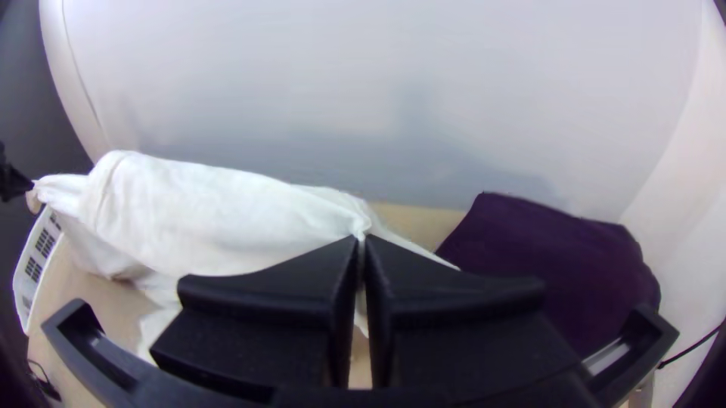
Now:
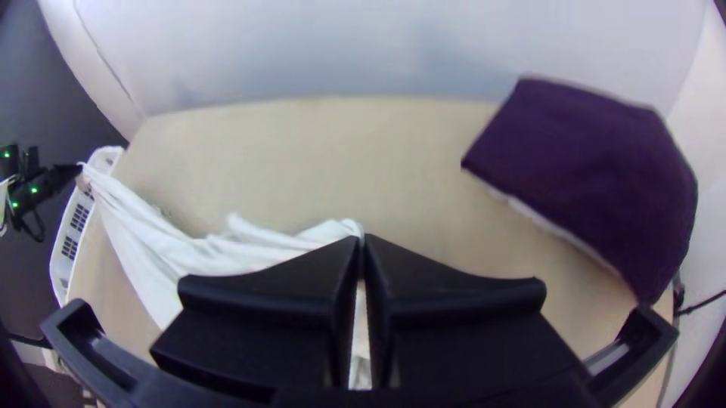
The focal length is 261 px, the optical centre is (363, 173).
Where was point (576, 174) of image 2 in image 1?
hidden
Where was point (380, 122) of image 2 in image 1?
hidden
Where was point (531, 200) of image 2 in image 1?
hidden
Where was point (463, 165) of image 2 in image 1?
hidden
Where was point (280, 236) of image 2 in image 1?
hidden
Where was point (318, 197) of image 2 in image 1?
hidden
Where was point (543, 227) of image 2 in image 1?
hidden
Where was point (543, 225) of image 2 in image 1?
hidden
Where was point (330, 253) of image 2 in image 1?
on the gripper
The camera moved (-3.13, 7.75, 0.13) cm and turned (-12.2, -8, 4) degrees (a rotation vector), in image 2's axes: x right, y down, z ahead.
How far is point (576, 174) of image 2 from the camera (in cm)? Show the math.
In image 1: hidden, so can't triangulate
Estimated depth ≈ 17.7 cm
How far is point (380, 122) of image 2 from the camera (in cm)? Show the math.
In image 1: hidden, so can't triangulate
Estimated depth ≈ 38.1 cm
